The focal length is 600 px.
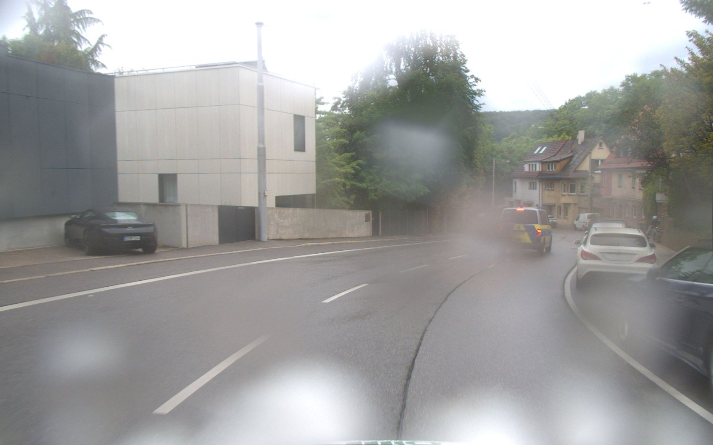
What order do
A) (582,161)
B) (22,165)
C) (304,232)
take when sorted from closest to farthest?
(22,165) → (304,232) → (582,161)

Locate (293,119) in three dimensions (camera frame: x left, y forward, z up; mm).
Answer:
(3469, 30469, 4803)

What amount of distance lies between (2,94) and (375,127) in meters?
23.3

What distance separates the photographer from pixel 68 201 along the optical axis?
1998 cm

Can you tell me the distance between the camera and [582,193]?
74.5m

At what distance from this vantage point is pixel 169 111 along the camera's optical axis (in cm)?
2766

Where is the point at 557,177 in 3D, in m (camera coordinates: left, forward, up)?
(-24.39, 75.11, 4.90)

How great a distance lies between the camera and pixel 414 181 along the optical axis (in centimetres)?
3821

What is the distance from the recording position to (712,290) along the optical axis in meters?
5.67

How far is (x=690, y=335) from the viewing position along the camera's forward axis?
5925 millimetres

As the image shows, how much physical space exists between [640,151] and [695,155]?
5829 millimetres

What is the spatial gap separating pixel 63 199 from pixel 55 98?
3.13 meters

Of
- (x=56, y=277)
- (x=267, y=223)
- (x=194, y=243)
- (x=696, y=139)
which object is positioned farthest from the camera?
(x=267, y=223)

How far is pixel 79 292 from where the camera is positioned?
1063 centimetres

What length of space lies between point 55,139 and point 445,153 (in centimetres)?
2602

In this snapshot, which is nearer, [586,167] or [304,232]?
[304,232]

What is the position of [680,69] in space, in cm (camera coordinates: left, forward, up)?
(-889, 1678, 398)

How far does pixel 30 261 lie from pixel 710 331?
15.8 m

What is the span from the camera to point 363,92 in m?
41.4

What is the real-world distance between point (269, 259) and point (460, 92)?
24753 mm

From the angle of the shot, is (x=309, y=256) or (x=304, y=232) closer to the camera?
(x=309, y=256)

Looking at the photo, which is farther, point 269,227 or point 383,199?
point 383,199

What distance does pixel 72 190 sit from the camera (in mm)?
20185
